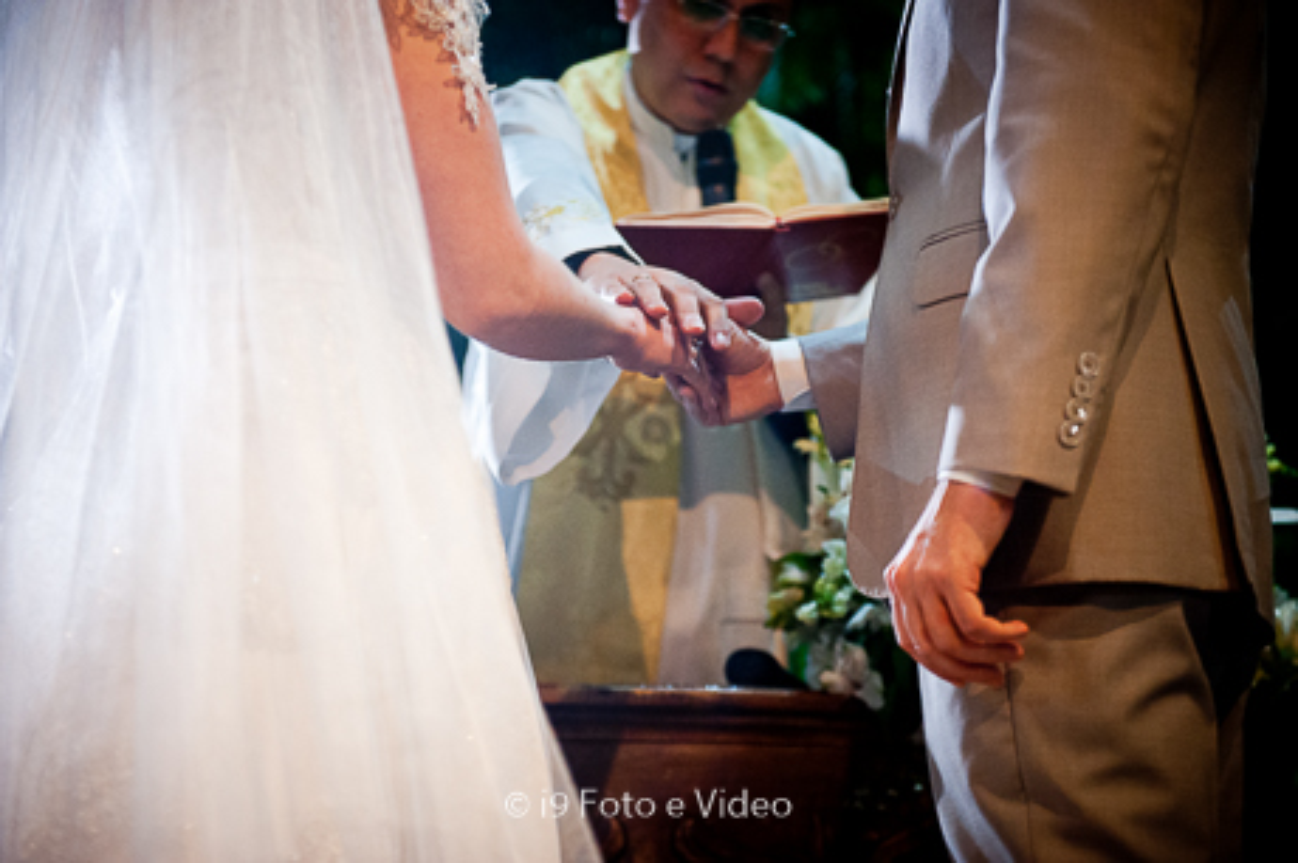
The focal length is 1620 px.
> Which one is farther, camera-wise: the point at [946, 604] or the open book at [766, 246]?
open book at [766, 246]
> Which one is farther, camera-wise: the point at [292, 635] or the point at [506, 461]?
point at [506, 461]
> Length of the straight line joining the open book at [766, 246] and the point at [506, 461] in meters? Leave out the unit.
0.45
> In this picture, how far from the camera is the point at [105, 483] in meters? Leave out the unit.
1.39
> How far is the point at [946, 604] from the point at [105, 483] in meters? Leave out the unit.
0.74
